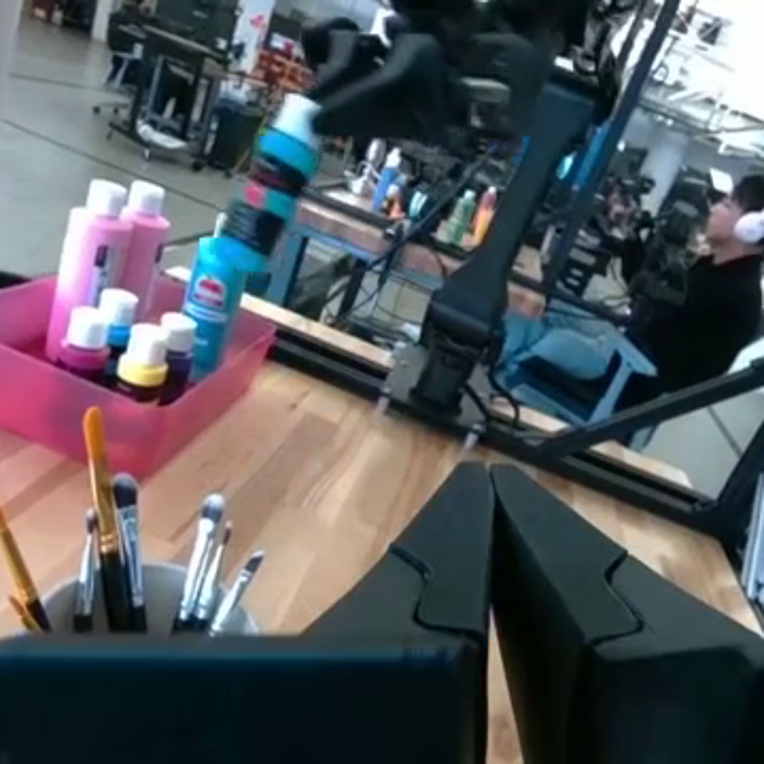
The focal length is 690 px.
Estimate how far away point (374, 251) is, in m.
1.82
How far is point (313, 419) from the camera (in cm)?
70.3
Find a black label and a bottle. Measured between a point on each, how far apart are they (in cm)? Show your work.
Black label: pixel (272, 172), depth ~ 38.2 cm
Bottle: pixel (96, 232), depth ~ 56.8 cm
Offset across the image ~ 18.8 cm
Depth offset = 56.8 - 38.2 = 18.6 cm
Distance = sqrt(offset across the image**2 + depth offset**2) = sqrt(18.8**2 + 18.6**2) = 26.4 cm
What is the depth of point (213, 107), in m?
4.88
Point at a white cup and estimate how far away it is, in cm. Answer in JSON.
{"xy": [162, 576], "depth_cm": 28.4}
